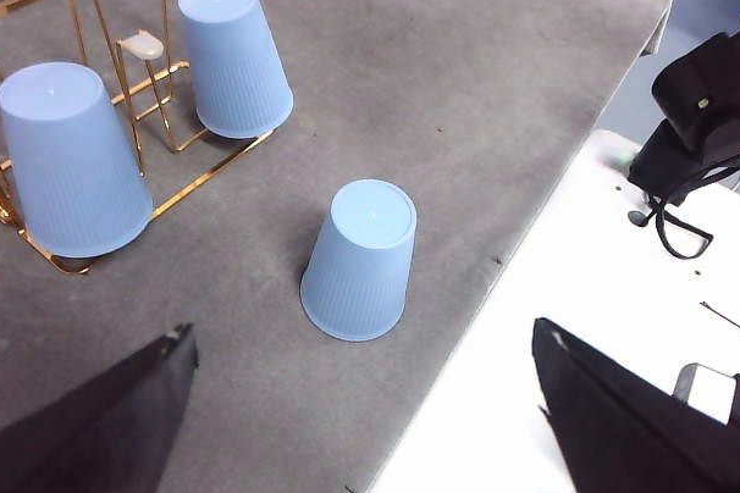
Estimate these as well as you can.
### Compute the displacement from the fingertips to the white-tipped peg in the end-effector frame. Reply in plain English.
About 14.6 cm to the left, 4.2 cm up and 27.4 cm forward.

